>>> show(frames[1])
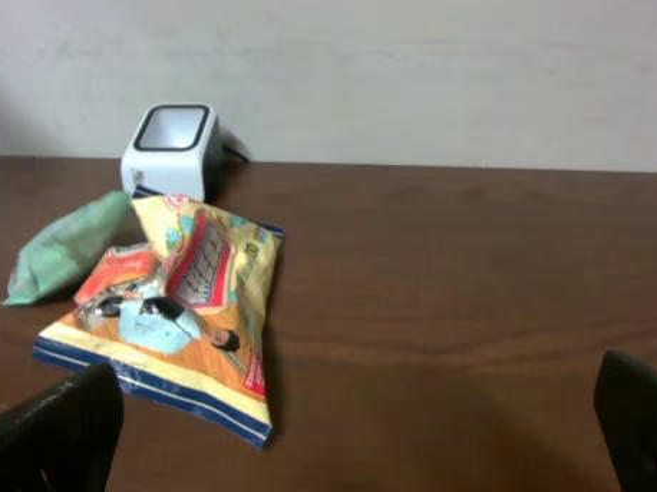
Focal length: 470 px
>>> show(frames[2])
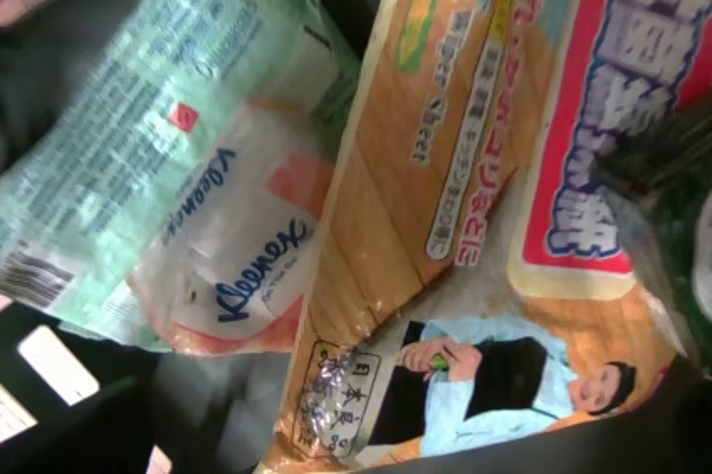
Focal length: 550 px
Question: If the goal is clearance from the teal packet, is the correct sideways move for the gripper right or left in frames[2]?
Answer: Right.

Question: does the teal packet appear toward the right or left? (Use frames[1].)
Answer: Left.

